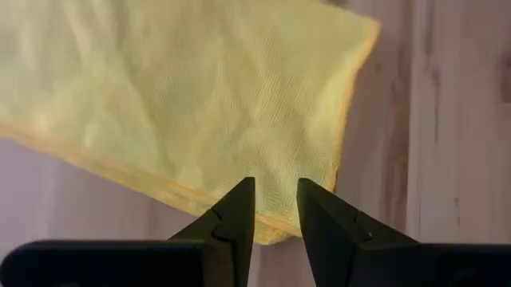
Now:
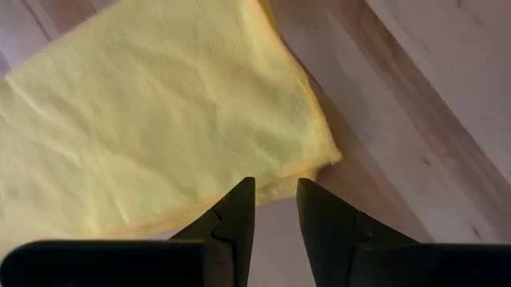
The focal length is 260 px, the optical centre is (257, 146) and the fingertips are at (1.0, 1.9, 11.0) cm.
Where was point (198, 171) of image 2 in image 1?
[194, 158]
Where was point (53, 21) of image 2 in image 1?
out of view
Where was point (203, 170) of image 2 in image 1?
[198, 161]
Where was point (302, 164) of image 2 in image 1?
[280, 222]
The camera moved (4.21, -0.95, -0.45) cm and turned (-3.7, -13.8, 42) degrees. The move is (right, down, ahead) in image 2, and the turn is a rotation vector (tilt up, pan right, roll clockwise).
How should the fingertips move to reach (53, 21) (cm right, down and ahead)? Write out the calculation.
In image 1: out of view, so can't triangulate
Estimated depth ≈ 19.1 cm
Right of the camera ≈ -15.2 cm
Down from the camera ≈ -9.3 cm
From the fingertips = (right, down, depth) − fingertips = (-15.2, -9.3, 19.1) − (1.0, 1.9, 11.0) = (-16.2, -11.2, 8.1) cm
Between the fingers? no
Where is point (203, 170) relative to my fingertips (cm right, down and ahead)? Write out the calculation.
In image 1: (198, 161)
Lens distortion: small
Corrected for the turn = (198, 161) rotated by (3.7, 13.8, -42) degrees = (275, 158)
Parallax in x = 275 − 203 = 72 px
Pixels from centre = 275 − 257 = 18 px
Depth = (focal length × move right − pixels from centre × move ahead) / parallax = (260 × 4.21 − 18 × (-0.45)) / 72 = (1094.6 − (-8.1)) / 72 = 1102.7 / 72 = 15.3 cm
Right of the camera = (x − centre x) × depth / focal length = (203 − 257) × 15.3 / 260 = -3.2 cm
Down from the camera = (y − centre y) × depth / focal length = (170 − 146) × 15.3 / 260 = 1.4 cm
From the fingertips = (right, down, depth) − fingertips = (-3.2, 1.4, 15.3) − (1.0, 1.9, 11.0) = (-4.2, -0.5, 4.3) cm
Between the fingers? no
